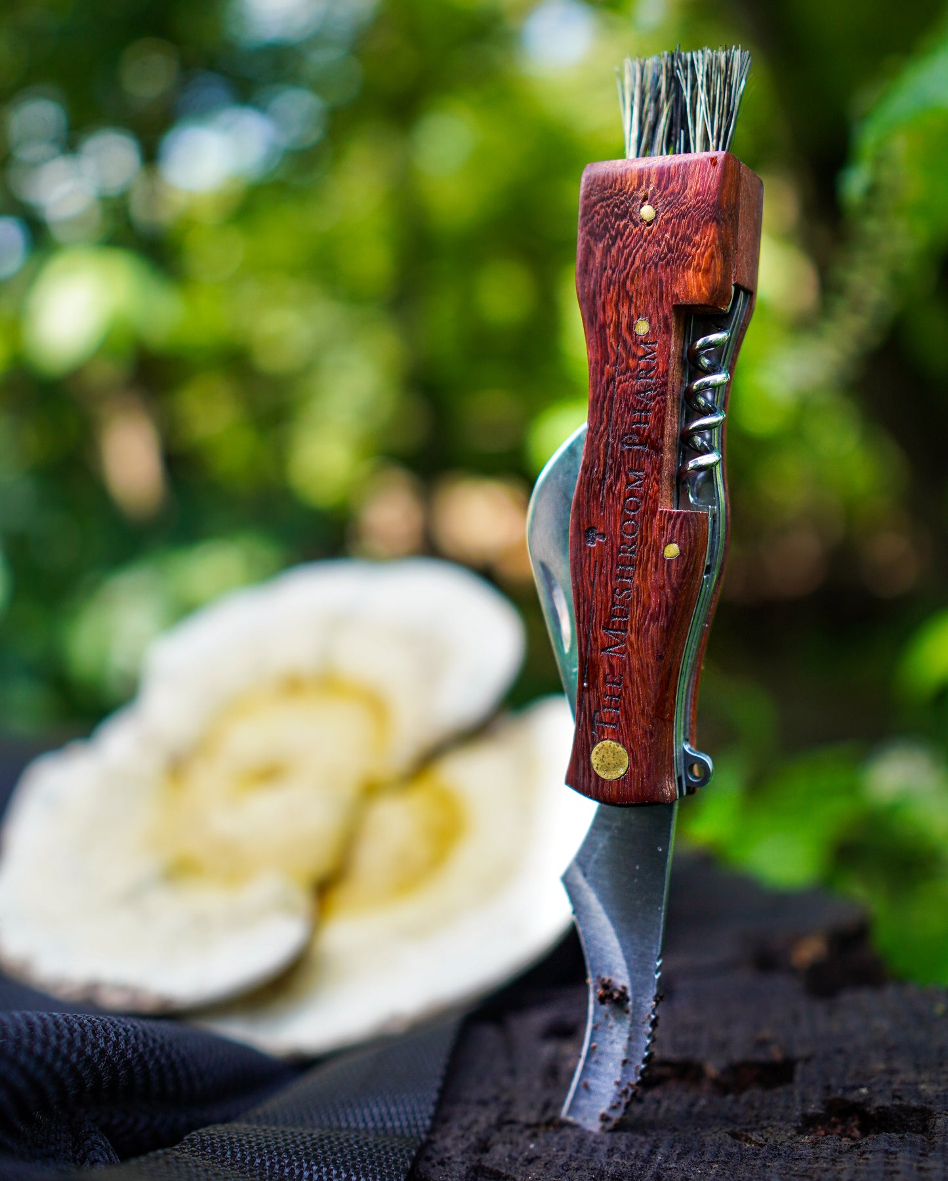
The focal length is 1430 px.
Give your best guess for how wide the folding knife is. Round it.
Answer: about 3 cm
is the stiff black bristle at <682, 100> over 1.1 cm wide
Yes or no?
Answer: yes
Depth estimate for the helix corkscrew spiral, please. Round it.
Answer: about 25 cm
Quick one: is the helix corkscrew spiral under 1.7 cm wide? Yes or no?
Answer: yes
From the camera, how far is the stiff black bristle at <682, 100>? Round it.
Answer: about 25 cm
